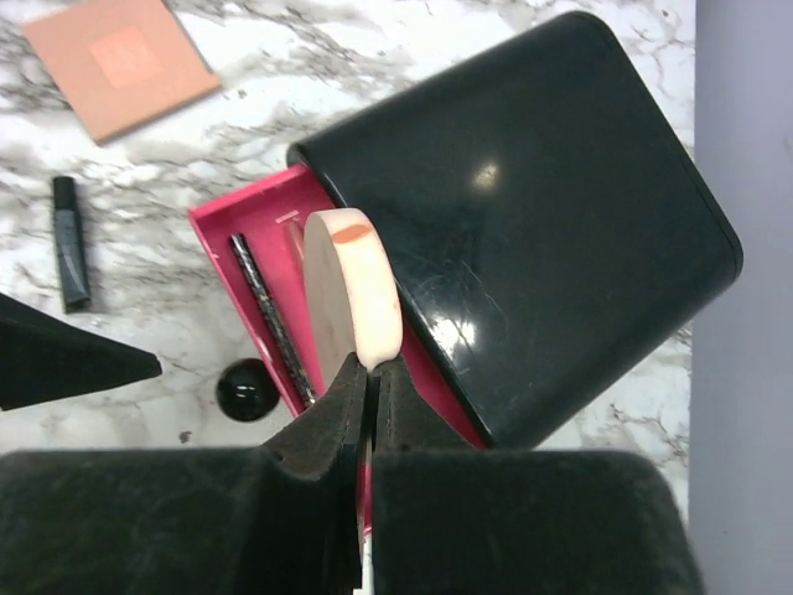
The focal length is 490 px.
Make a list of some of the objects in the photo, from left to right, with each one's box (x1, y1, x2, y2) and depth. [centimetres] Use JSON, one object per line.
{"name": "black tube", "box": [52, 176, 90, 314], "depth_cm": 34.0}
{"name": "pink tray", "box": [190, 166, 483, 446], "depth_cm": 25.0}
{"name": "black ball", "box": [216, 358, 280, 421], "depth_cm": 21.9}
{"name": "black pencil", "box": [230, 233, 316, 408], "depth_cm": 24.6}

